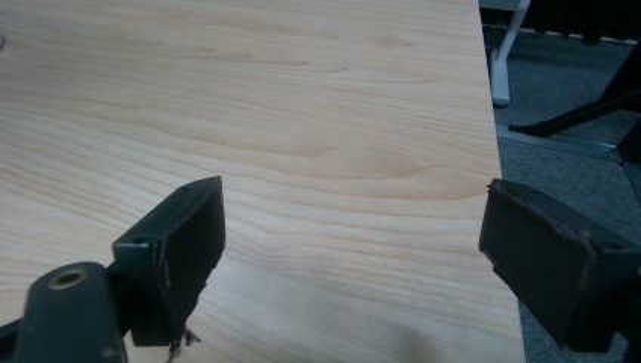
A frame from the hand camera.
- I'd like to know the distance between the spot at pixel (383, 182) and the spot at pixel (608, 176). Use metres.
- About 1.227 m.
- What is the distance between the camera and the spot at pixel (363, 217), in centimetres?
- That's 15.5 cm.
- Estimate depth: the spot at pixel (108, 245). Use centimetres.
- Roughly 14.2 cm.
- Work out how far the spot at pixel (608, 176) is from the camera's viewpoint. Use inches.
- Estimated at 40.5 in.
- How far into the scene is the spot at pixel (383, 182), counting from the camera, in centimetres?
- 17.1 cm from the camera.
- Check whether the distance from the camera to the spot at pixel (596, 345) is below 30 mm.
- No
